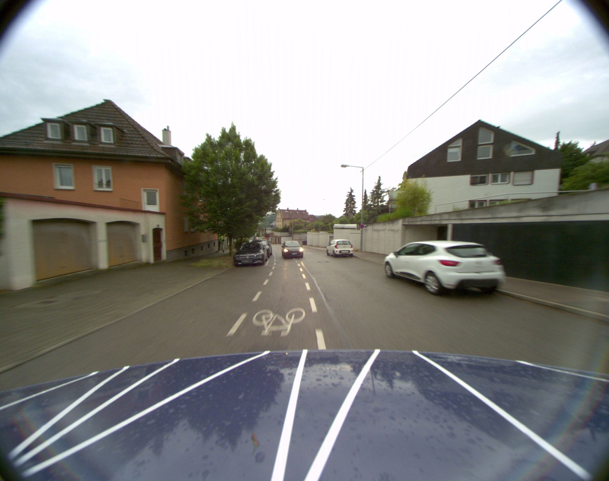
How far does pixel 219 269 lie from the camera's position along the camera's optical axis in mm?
12393

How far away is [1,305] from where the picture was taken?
552 cm

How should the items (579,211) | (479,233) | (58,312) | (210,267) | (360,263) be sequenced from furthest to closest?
(360,263), (210,267), (479,233), (579,211), (58,312)

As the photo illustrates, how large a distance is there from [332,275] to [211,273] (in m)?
6.23

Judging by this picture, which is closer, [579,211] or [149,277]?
[579,211]

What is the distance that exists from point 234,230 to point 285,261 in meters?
4.28

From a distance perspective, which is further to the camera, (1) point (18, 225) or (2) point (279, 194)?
(2) point (279, 194)

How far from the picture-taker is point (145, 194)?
44.7ft

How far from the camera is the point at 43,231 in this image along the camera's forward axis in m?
7.21

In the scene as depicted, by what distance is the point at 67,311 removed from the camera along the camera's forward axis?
5266mm

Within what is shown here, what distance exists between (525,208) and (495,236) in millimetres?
1455

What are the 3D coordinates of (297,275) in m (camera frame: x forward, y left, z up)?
(10.18, 0.41, -1.53)

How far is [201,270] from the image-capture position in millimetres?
11640

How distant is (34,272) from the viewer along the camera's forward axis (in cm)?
691

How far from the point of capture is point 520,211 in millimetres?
7533

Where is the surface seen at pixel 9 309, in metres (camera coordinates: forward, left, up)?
(5.26, 7.27, -1.64)

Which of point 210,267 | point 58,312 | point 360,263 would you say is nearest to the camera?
point 58,312

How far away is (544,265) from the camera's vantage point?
22.3 ft

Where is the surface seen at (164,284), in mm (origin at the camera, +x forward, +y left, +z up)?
(8301, 5491, -1600)

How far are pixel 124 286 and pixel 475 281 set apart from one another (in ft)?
36.3

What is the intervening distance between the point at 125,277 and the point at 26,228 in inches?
128

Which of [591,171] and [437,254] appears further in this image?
[591,171]

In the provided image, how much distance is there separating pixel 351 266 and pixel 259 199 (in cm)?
831
